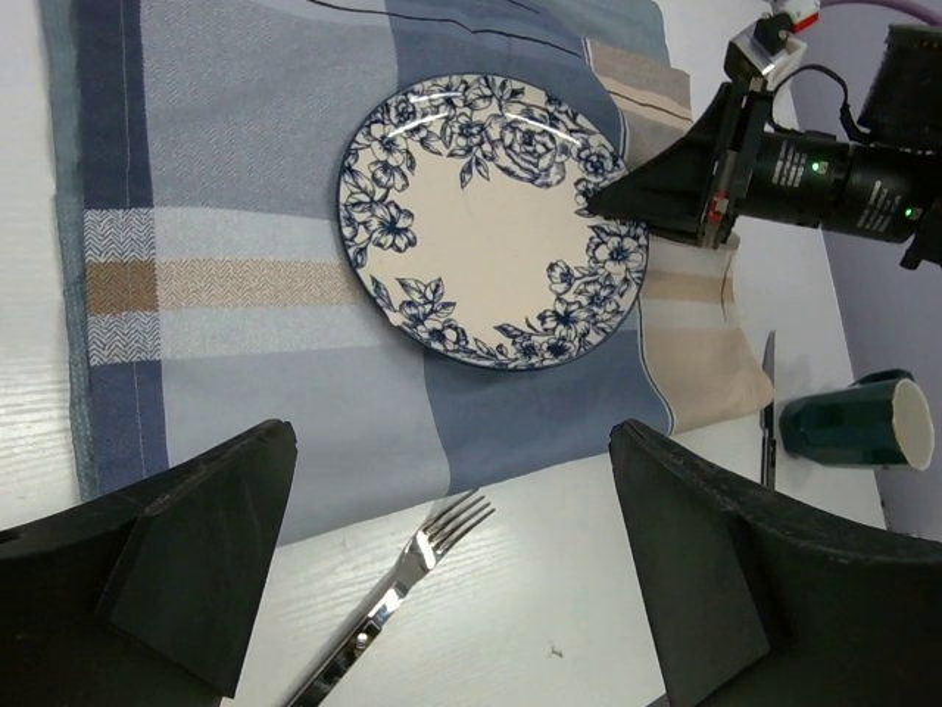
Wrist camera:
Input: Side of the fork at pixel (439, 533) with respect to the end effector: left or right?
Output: left
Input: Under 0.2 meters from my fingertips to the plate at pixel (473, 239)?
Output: No.
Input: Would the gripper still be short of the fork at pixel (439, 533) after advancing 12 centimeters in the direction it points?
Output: No.
